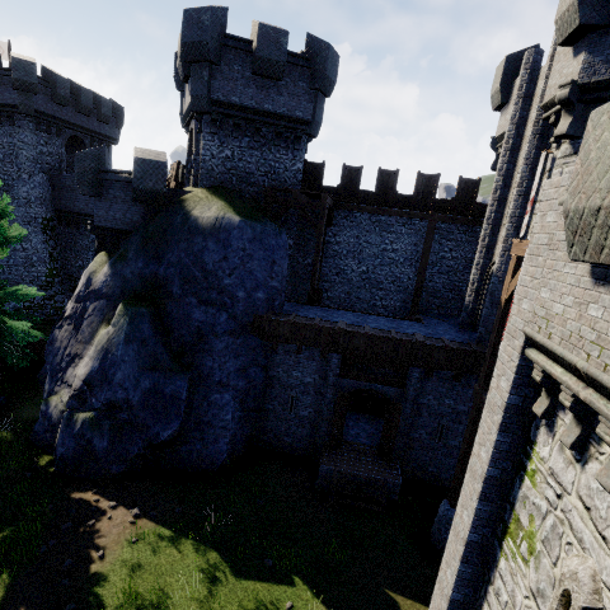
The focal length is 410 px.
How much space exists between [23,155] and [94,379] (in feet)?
73.3

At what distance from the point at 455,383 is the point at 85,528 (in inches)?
532

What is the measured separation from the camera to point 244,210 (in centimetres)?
1760

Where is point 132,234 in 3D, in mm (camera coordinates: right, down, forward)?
(-7647, -3058, 17925)

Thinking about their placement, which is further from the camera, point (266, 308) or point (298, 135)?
point (298, 135)

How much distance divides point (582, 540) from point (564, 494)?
70 centimetres

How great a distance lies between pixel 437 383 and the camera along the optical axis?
51.3 feet

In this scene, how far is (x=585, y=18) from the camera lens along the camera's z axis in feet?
38.5

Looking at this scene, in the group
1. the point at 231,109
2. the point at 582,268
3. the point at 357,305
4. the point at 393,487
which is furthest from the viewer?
the point at 357,305

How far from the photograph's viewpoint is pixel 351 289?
73.8ft

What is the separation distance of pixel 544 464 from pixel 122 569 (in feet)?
34.7

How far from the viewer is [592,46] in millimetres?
12056

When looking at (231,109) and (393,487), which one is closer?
(393,487)

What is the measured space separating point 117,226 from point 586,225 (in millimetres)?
18466

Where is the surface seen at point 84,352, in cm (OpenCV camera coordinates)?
(-890, 196, 1591)

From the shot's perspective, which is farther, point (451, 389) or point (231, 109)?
point (231, 109)

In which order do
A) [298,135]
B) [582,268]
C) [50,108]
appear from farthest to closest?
[50,108], [298,135], [582,268]

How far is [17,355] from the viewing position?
17.0 meters

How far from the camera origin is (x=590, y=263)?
5210 mm

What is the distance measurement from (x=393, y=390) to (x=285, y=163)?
1189 centimetres

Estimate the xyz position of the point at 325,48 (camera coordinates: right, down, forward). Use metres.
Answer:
(0.86, -11.18, 18.81)

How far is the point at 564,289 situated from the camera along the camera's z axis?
615 centimetres

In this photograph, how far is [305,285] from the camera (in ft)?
74.9
